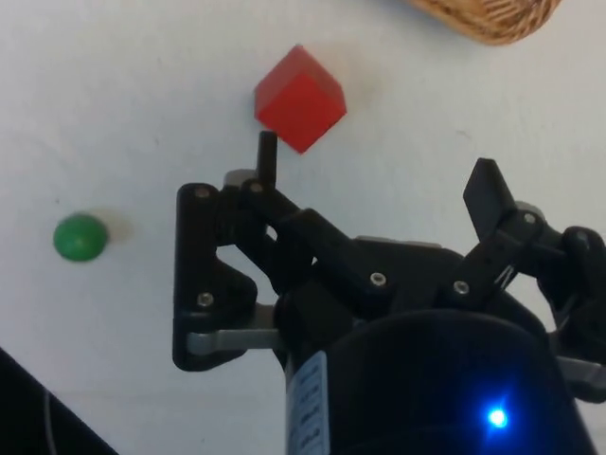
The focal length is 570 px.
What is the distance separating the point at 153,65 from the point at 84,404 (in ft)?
1.50

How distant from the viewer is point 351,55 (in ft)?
1.45

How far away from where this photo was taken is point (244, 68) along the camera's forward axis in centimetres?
44.5

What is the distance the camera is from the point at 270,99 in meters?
0.41

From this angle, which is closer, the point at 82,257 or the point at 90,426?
the point at 82,257

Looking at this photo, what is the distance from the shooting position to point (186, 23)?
0.42m

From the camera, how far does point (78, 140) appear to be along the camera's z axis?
18.86 inches

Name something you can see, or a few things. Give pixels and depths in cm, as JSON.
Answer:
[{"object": "red cube", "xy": [298, 99], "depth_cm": 40.9}, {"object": "green ball", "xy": [79, 237], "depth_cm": 50.0}]

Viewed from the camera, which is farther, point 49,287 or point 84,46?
point 49,287

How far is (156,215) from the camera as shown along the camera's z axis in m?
0.53

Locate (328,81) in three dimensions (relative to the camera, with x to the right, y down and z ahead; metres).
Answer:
(0.017, -0.118, 0.434)

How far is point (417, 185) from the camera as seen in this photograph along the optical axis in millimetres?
522

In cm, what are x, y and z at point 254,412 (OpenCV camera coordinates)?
(-6.5, 22.3, 73.6)

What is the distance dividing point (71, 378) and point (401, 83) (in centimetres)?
50.3

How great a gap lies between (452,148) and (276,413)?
41.9 centimetres

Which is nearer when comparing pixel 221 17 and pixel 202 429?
pixel 221 17

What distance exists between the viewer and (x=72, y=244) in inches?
19.70

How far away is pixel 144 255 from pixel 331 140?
0.714 feet
